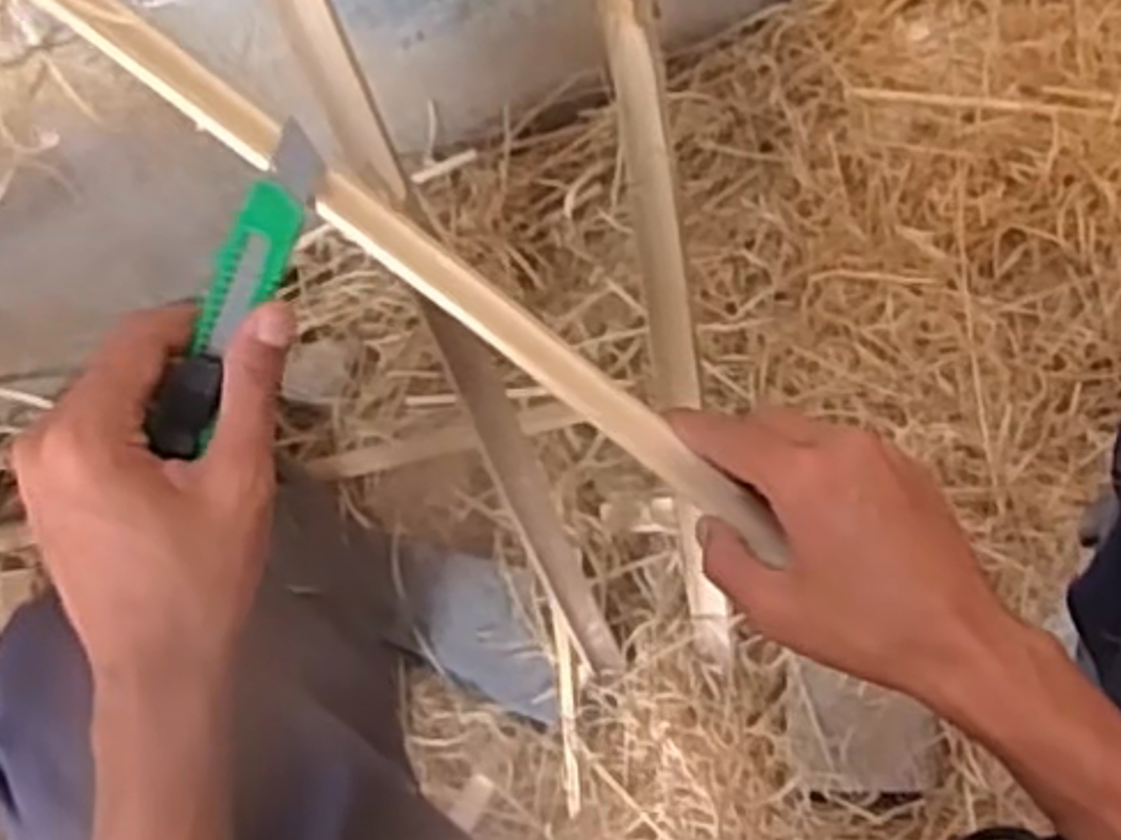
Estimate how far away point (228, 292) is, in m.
0.49
